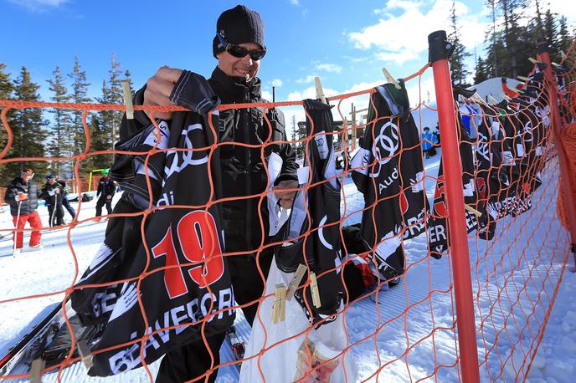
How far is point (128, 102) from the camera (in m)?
0.933
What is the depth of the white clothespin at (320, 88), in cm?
128.6
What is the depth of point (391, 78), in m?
1.357
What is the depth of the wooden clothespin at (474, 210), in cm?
156.5
